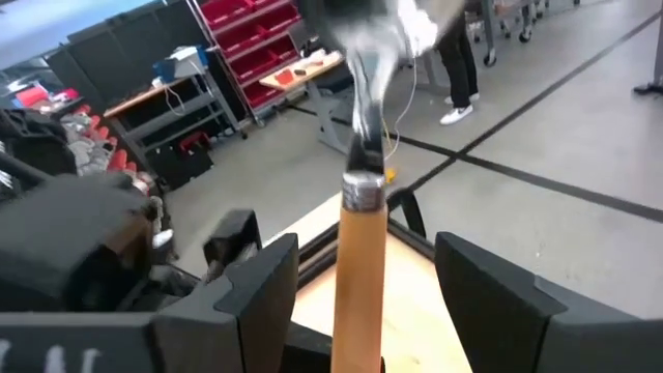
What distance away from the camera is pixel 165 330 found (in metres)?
0.037

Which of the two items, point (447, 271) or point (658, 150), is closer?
point (447, 271)

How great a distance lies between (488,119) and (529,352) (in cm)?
263.7

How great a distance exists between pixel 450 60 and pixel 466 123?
1.602 ft

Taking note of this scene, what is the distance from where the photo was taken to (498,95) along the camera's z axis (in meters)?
2.624

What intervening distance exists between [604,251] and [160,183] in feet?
12.147

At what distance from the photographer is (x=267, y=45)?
12.987ft

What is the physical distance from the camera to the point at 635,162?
1595 mm

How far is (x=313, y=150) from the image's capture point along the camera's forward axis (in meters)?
3.129

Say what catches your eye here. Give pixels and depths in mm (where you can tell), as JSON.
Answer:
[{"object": "spoon", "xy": [362, 238], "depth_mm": 99}, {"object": "metal bowl", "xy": [357, 8]}]

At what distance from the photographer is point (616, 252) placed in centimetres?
127.5

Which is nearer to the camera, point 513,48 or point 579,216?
point 579,216

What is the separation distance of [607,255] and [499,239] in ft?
1.276

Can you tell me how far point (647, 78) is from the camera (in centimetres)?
209.9

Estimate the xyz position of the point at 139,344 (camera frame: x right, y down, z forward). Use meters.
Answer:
(-0.021, 0.017, 0.035)

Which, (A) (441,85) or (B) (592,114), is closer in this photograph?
(B) (592,114)

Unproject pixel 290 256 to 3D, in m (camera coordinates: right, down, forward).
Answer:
(-0.011, 0.018, 0.089)

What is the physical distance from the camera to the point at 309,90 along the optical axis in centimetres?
269.6
